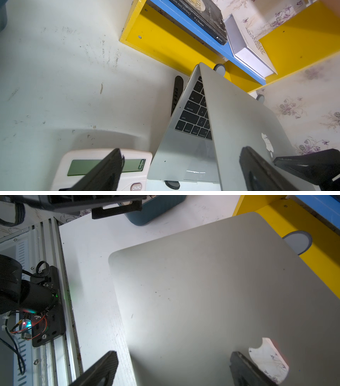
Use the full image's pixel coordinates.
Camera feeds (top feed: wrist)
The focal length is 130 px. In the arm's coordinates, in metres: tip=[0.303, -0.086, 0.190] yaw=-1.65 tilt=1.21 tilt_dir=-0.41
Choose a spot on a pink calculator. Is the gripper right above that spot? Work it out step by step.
Pink calculator: at (80, 166)
Spot straight below the gripper: (109, 167)
Gap right in the picture ≈ -0.043 m
Gap up in the picture ≈ -0.001 m
Picture right, in the arm's axes = (cos(yaw), sin(yaw)) = (cos(-1.65), sin(-1.65)) = (-0.079, -0.997)
Picture up, in the arm's axes = (-sin(yaw), cos(yaw)) = (0.997, -0.079)
Move = gap right × picture right + gap up × picture up = -0.043 × (-0.079, -0.997) + (-0.001) × (0.997, -0.079) = (0.002, 0.043) m
Goal = tip + move = (0.303, -0.086) + (0.002, 0.043) = (0.305, -0.043) m
Length of the move = √(0.002² + 0.043²) = 0.043 m
Lined up (within 0.02 m)? 0.043 ≥ 0.02, so no
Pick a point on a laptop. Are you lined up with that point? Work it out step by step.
Laptop: at (192, 105)
Spot straight below the gripper: (109, 167)
Gap right in the picture ≈ 0.076 m
Gap up in the picture ≈ 0.080 m
Picture right, in the arm's axes = (cos(yaw), sin(yaw)) = (cos(-1.65), sin(-1.65)) = (-0.079, -0.997)
Picture up, in the arm's axes = (-sin(yaw), cos(yaw)) = (0.997, -0.079)
Move = gap right × picture right + gap up × picture up = 0.076 × (-0.079, -0.997) + 0.080 × (0.997, -0.079) = (0.074, -0.082) m
Goal = tip + move = (0.303, -0.086) + (0.074, -0.082) = (0.377, -0.168) m
Length of the move = √(0.074² + (-0.082)²) = 0.110 m
Lined up (within 0.02 m)? 0.110 ≥ 0.02, so no
